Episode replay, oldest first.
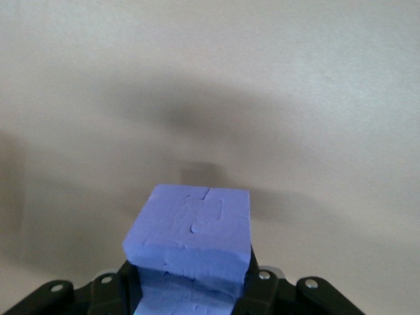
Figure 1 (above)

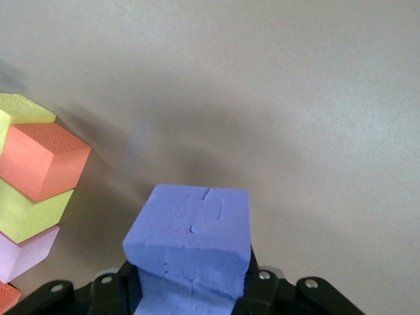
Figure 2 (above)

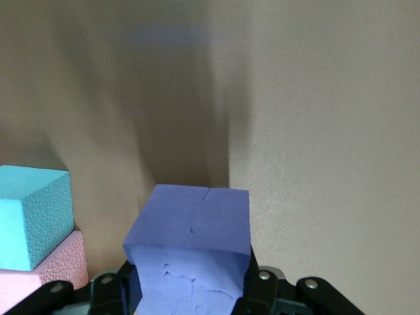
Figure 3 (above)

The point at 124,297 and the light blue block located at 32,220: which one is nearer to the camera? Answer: point at 124,297
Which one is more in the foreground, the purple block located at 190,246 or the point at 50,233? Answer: purple block located at 190,246
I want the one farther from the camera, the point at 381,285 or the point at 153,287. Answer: point at 381,285
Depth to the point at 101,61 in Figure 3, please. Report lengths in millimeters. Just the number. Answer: 202
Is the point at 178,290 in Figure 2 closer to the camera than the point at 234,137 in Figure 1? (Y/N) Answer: Y
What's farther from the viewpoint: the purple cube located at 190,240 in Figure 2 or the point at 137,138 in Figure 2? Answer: point at 137,138 in Figure 2
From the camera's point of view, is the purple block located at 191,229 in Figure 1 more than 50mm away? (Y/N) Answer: Y
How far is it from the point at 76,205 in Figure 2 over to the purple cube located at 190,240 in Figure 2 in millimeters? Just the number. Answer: 269
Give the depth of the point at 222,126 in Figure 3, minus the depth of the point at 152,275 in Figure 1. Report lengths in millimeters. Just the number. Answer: 89
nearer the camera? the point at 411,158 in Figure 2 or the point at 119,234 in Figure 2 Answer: point at 411,158 in Figure 2
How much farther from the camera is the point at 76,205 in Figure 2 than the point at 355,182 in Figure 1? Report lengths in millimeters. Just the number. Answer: 126
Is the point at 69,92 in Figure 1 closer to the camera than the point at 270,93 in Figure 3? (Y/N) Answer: N
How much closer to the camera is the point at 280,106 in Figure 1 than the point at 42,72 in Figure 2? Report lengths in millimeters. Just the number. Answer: 107
